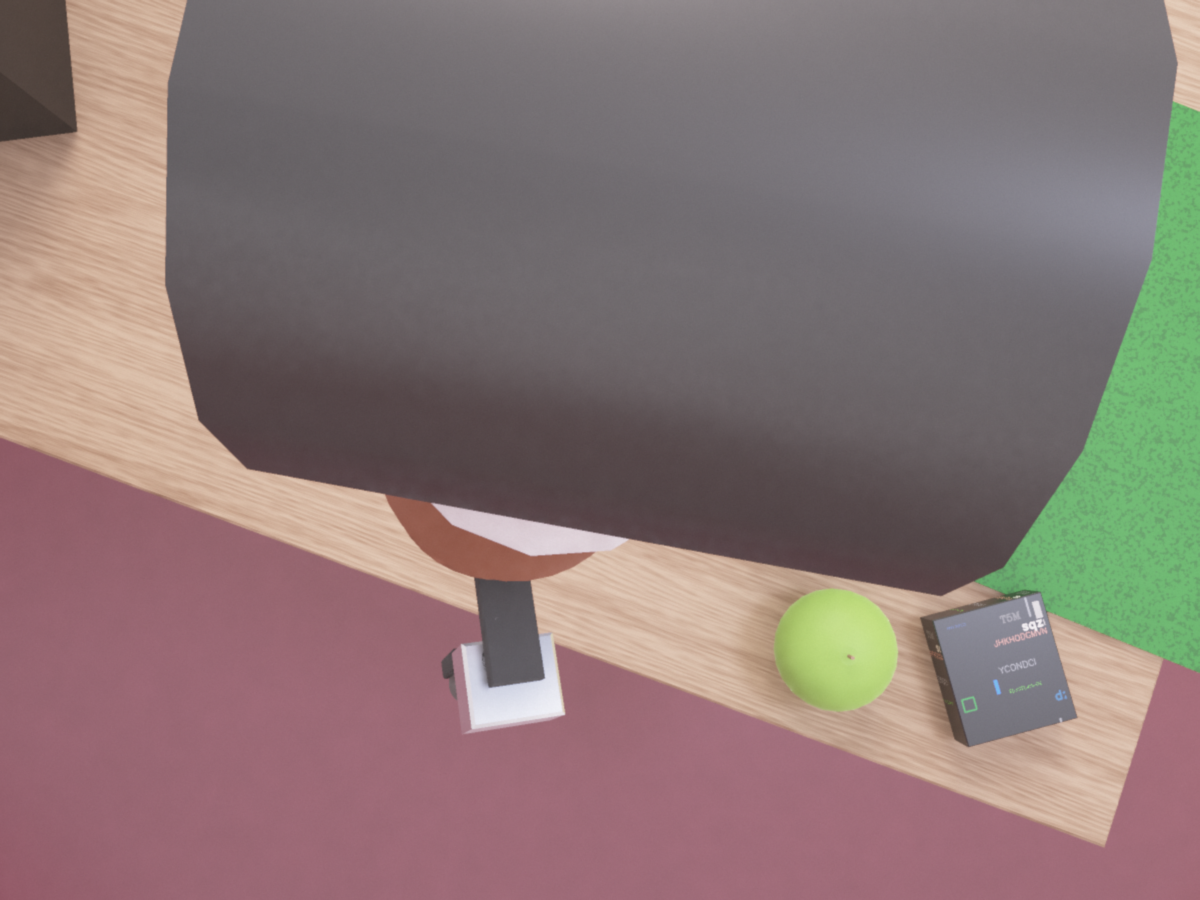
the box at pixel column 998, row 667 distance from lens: 67.8cm
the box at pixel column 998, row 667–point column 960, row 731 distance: 5.1cm
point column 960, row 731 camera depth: 68.1cm
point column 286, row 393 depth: 13.3cm
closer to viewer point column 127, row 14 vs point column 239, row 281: Point column 239, row 281
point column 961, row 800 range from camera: 160.5cm
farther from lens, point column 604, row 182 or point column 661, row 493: Point column 661, row 493
